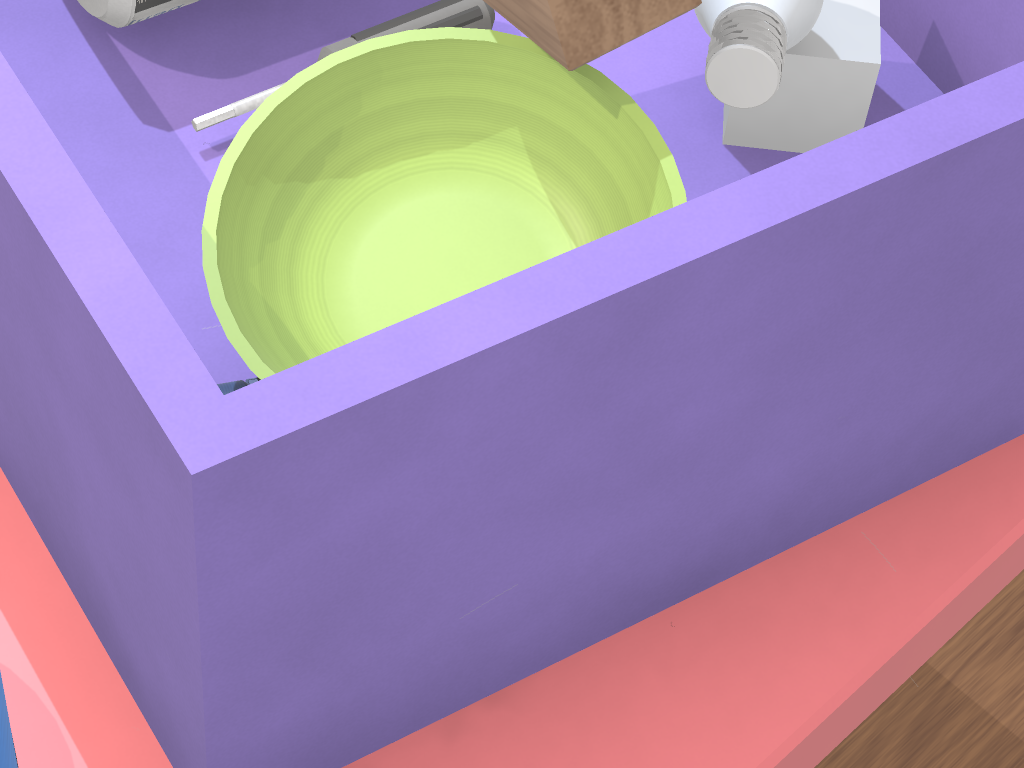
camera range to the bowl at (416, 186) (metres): 0.536
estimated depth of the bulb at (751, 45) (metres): 0.525
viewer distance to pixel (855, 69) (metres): 0.568
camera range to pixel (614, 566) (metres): 0.485
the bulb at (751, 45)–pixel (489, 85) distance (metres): 0.057
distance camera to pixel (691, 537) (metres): 0.494
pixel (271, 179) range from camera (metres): 0.524
